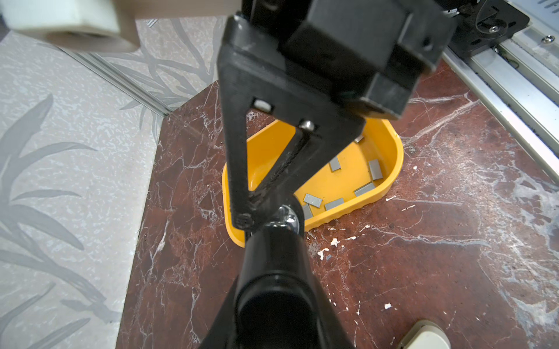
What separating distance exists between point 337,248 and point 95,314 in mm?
530

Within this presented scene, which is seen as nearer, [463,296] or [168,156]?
[463,296]

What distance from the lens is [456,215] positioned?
214mm

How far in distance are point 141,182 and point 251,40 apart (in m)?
0.668

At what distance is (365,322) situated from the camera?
0.716 feet

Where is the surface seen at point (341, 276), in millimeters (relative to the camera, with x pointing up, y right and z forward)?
(-121, 79, 246)

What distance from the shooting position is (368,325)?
0.709ft

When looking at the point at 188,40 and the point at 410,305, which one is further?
the point at 188,40

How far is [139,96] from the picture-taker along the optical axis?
67.1cm

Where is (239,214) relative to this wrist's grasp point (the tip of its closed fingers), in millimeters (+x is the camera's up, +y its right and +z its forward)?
(30, -20, 11)

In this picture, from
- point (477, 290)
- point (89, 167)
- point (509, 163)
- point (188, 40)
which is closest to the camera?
point (477, 290)

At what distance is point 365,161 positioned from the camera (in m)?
0.281

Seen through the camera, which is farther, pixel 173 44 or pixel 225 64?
pixel 173 44

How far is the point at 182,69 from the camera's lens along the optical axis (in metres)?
0.646

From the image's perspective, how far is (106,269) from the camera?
459mm

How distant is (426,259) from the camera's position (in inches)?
8.38

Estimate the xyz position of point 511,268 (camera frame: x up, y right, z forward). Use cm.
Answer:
(-8.2, 21.6, 18.2)

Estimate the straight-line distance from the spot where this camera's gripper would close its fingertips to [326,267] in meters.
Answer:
0.188

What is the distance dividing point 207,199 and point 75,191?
12.78 inches

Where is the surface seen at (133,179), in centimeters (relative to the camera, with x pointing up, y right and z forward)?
(-1.6, -43.1, 58.2)

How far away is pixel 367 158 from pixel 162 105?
2.469ft

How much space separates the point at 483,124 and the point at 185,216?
1.697 feet

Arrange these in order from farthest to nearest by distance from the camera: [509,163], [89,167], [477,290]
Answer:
1. [89,167]
2. [509,163]
3. [477,290]

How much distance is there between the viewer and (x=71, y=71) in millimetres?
535

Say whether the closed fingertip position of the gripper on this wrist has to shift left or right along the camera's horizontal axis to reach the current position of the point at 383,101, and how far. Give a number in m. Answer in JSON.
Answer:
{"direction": "right", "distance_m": 0.037}

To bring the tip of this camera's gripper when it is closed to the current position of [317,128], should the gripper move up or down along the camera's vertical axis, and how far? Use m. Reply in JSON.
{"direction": "up", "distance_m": 0.069}

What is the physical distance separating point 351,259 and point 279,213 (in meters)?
0.179
